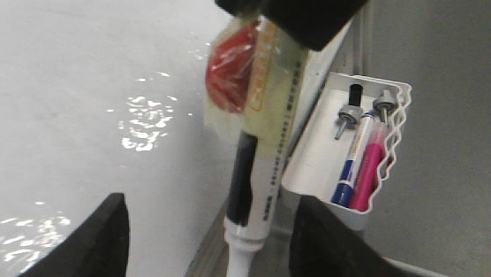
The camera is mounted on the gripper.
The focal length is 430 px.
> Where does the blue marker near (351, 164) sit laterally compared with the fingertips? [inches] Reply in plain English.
The left-right offset of the blue marker near (351, 164) with respect to the end effector is 5.8 inches right.
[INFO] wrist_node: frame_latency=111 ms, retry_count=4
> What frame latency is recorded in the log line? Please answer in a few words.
111 ms
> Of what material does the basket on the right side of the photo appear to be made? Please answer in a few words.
White plastic
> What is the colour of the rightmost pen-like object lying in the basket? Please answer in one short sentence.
The rightmost pen-like object is pink.
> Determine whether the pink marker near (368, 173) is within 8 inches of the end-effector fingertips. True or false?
False
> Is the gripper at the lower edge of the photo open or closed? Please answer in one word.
Open
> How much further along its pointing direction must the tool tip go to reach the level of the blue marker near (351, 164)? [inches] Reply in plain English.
Only counting the approach direction, the blue marker near (351, 164) is forward of the fingertip plane by 11.7 inches.
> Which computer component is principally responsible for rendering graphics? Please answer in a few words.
The graphics processing unit (GPU)
